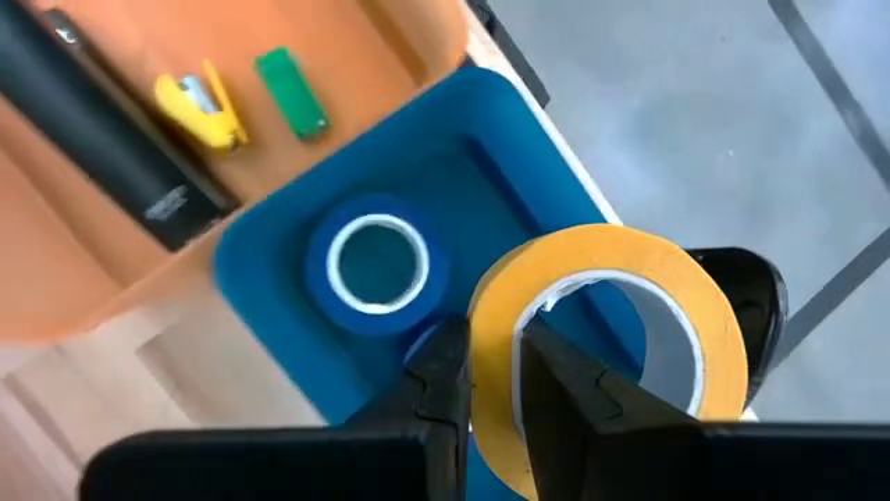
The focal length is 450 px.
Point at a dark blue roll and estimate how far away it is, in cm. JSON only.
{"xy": [369, 319], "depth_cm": 19.5}
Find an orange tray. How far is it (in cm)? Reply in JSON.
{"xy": [88, 269], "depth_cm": 19.4}
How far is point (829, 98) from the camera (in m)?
1.333
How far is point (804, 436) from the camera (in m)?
0.036
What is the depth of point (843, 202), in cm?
133.4
